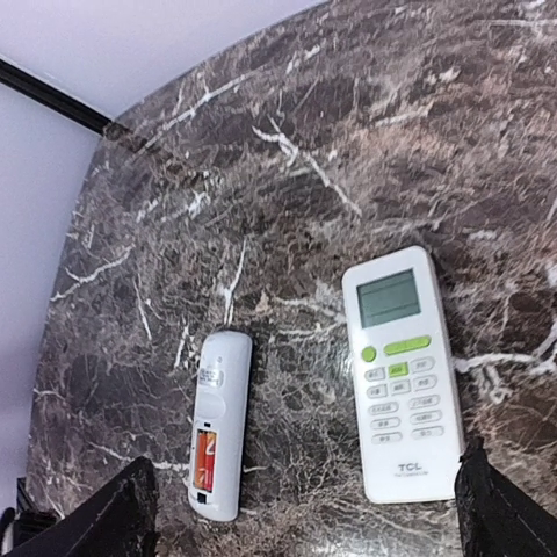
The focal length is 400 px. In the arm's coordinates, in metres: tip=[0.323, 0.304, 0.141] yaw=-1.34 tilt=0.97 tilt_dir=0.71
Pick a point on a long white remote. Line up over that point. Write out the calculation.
Long white remote: at (410, 422)
Where the gripper would land: (433, 450)
Error right in the image ≈ -0.012 m
Error up in the image ≈ 0.015 m
Image right, in the arm's axes = (cos(yaw), sin(yaw)) = (cos(-1.34), sin(-1.34)) = (0.229, -0.973)
Image up, in the arm's axes = (-sin(yaw), cos(yaw)) = (0.973, 0.229)
Move = error right · image right + error up · image up = -0.012 · (0.229, -0.973) + 0.015 · (0.973, 0.229) = (0.012, 0.015) m
Target = tip + move = (0.323, 0.304) + (0.012, 0.015) = (0.335, 0.319) m
Distance to move = √(0.012² + 0.015²) = 0.019 m
Already lined up (within 0.02 m)? 0.019 < 0.02, so yes
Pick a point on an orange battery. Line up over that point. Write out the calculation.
Orange battery: at (211, 435)
Where the gripper would land: (433, 450)
Error right in the image ≈ -0.156 m
Error up in the image ≈ 0.007 m
Image right, in the arm's axes = (cos(yaw), sin(yaw)) = (cos(-1.34), sin(-1.34)) = (0.229, -0.973)
Image up, in the arm's axes = (-sin(yaw), cos(yaw)) = (0.973, 0.229)
Move = error right · image right + error up · image up = -0.156 · (0.229, -0.973) + 0.007 · (0.973, 0.229) = (-0.029, 0.153) m
Target = tip + move = (0.323, 0.304) + (-0.029, 0.153) = (0.294, 0.457) m
Distance to move = √((-0.029)² + 0.153²) = 0.156 m
Already lined up (within 0.02 m)? 0.156 ≥ 0.02, so no
